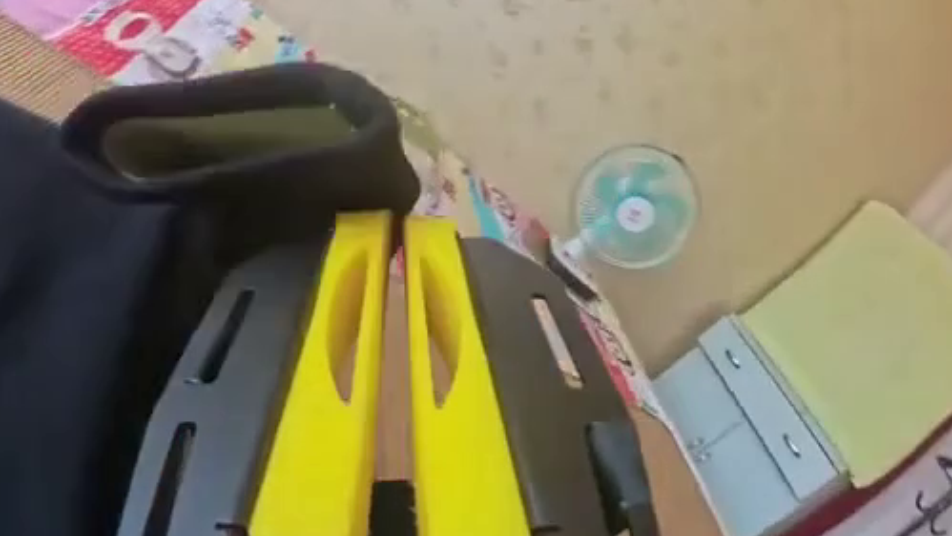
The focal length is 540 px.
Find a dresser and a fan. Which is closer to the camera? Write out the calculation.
Dresser: pixel (762, 466), depth: about 177.8 cm
Fan: pixel (636, 205), depth: about 156.7 cm
Comparison: 156.7 < 177.8
Answer: fan
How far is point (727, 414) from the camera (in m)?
2.025
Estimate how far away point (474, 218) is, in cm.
147.6
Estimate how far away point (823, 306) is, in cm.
199.8
